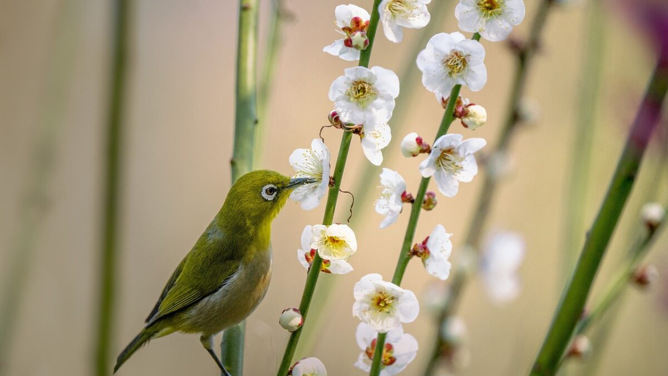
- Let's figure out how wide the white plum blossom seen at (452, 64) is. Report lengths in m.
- 0.026 metres.
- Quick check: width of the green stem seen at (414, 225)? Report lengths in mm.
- 4 millimetres.
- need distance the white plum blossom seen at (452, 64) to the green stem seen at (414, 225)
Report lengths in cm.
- 6.5 centimetres.
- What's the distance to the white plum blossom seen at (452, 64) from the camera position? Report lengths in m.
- 0.364 metres.
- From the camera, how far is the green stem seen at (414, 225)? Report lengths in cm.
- 36.8 centimetres.
